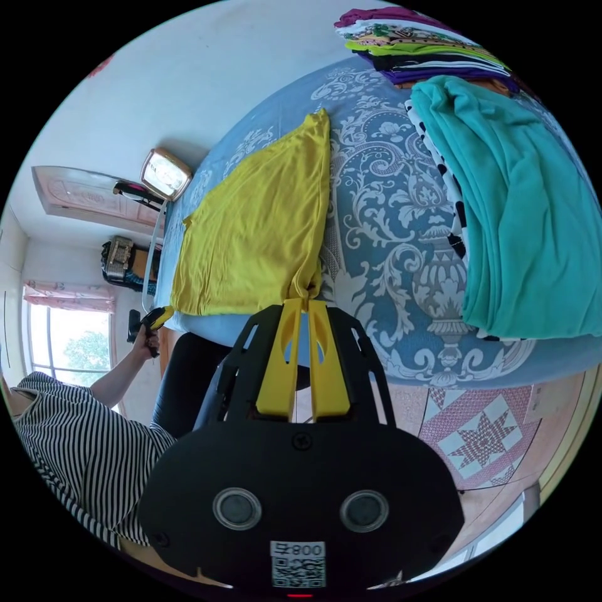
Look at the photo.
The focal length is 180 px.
point [385, 270]/point [395, 390] closer to camera: Point [385, 270].
point [348, 274]/point [212, 330] closer to camera: Point [348, 274].
point [221, 209]/point [448, 353] closer to camera: Point [448, 353].
